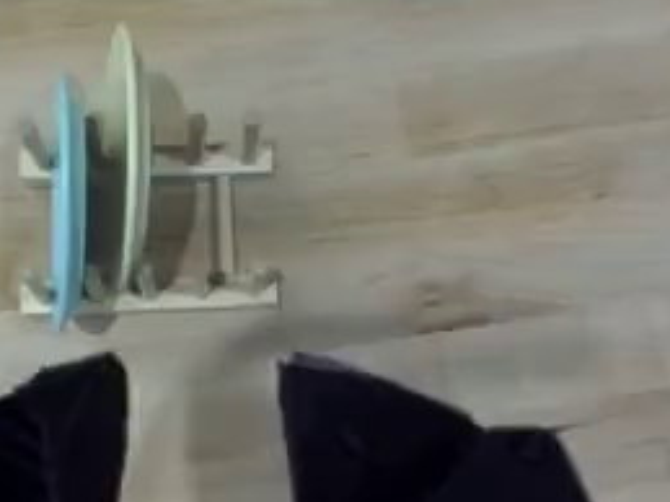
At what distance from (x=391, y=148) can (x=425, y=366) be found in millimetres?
113

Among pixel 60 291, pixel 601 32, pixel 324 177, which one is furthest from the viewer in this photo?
pixel 601 32

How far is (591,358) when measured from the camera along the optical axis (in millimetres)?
495

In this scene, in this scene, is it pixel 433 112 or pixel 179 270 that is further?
pixel 433 112

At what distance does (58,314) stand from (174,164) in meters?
0.12

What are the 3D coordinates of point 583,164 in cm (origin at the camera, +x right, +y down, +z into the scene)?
(12.5, -4.4, 51.5)

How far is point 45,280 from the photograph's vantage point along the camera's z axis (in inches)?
17.68

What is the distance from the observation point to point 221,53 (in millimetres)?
499

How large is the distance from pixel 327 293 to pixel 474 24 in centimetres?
16.4

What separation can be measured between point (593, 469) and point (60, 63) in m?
0.34

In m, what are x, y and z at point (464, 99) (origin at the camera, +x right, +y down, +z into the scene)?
(0.065, -0.078, 0.513)

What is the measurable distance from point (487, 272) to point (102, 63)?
0.741 ft

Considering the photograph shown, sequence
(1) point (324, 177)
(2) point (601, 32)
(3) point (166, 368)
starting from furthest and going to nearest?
(2) point (601, 32)
(1) point (324, 177)
(3) point (166, 368)

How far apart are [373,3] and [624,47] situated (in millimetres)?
133

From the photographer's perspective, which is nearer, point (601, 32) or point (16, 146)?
point (16, 146)

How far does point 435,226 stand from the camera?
497 mm

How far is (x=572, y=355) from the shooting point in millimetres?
494

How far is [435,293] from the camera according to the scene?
49.0 centimetres

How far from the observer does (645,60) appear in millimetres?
531

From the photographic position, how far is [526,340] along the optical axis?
1.615ft

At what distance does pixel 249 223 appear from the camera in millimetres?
483

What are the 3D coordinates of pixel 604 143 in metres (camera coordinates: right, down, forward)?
(0.136, -0.055, 0.519)

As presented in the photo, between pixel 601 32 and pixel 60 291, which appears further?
pixel 601 32
